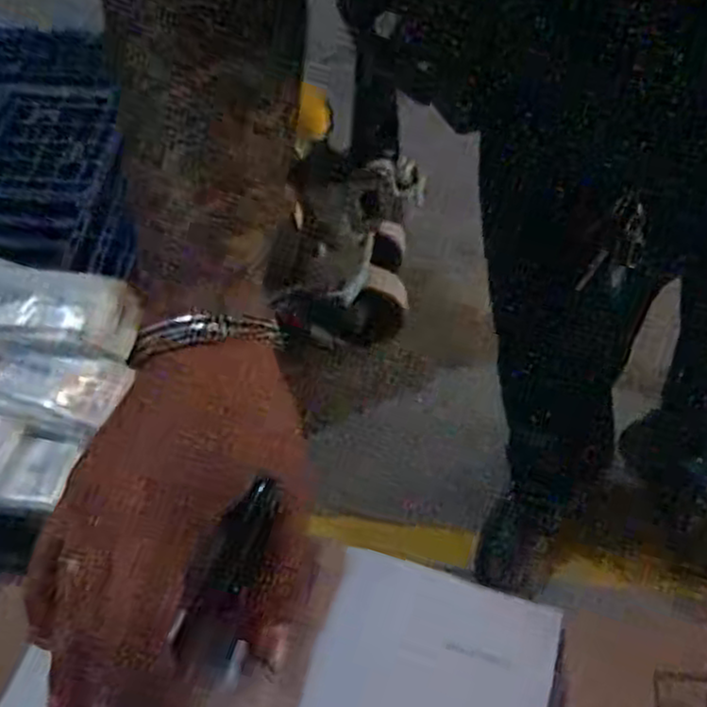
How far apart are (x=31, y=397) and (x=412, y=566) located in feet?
3.198

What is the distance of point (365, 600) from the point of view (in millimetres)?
299

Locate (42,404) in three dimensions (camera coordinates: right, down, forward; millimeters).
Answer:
(-464, 81, 1141)

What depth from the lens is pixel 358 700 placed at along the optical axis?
28.3 cm

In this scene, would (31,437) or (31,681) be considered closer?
(31,681)

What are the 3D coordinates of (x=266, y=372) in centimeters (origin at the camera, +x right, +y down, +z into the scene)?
(-3.6, 0.9, 31.6)

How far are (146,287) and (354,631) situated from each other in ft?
3.604

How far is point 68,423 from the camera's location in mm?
1147

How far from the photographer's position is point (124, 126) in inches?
56.10

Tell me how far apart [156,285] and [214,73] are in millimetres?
397

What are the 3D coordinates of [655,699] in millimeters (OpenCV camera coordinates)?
(118, 135, 273)

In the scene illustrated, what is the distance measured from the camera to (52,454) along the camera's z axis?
3.679 feet

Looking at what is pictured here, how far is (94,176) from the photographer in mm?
1441

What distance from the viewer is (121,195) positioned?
1.392 metres

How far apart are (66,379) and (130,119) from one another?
534mm

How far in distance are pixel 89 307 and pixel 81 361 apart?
87 mm

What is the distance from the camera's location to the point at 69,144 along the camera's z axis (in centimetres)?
154.3

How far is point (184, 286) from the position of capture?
4.336 ft

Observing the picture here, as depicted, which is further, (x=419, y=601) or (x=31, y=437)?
(x=31, y=437)

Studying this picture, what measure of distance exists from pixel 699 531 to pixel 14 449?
1034mm
